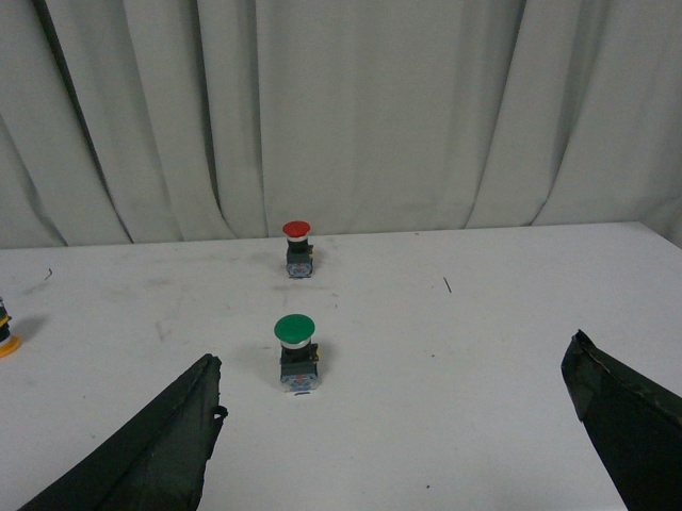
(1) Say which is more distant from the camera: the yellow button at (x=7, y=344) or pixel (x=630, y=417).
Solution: yellow button at (x=7, y=344)
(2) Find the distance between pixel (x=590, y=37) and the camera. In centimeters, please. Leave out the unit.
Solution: 56.2
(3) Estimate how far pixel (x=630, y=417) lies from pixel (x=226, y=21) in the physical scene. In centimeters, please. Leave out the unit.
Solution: 57.1
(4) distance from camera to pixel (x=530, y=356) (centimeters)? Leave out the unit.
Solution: 46.8
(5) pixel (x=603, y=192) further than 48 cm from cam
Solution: Yep.
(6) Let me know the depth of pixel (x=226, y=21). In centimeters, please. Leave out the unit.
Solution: 51.1
